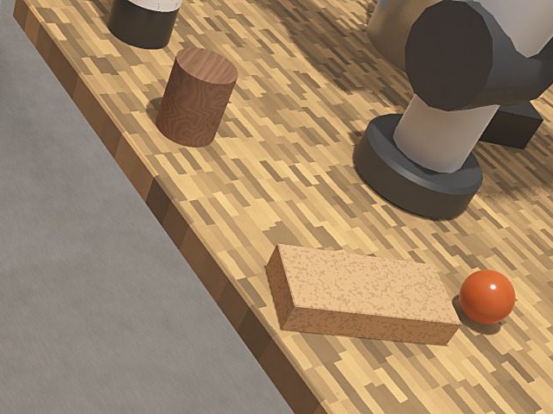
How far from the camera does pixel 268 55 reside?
2.654ft

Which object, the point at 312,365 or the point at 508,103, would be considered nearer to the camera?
the point at 312,365

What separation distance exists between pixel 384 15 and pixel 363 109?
16.3 centimetres

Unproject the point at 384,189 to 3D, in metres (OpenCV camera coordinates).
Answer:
(0.090, -0.015, 0.676)

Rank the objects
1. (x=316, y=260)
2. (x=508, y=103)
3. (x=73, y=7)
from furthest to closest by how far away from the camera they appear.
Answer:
(x=73, y=7)
(x=508, y=103)
(x=316, y=260)

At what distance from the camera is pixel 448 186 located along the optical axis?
2.185ft

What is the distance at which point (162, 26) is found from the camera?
0.723 meters

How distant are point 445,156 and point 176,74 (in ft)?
0.759

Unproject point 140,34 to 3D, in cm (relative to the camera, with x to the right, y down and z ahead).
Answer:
(-12.3, -15.6, 72.1)

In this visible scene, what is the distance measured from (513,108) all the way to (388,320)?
0.377 metres

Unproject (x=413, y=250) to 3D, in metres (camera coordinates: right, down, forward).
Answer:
(0.109, 0.035, 0.642)

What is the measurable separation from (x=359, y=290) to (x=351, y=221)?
11.0cm

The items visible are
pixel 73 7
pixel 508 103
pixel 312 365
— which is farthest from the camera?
pixel 73 7

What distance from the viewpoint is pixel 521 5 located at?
58.3cm

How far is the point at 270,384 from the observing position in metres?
1.698

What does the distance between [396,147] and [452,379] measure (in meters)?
0.219

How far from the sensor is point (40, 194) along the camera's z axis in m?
1.884

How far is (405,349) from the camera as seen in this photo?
550 mm

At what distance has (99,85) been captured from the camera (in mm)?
660

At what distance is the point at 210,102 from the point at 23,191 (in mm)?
1369

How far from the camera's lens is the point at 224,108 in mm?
633

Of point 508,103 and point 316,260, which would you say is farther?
point 508,103
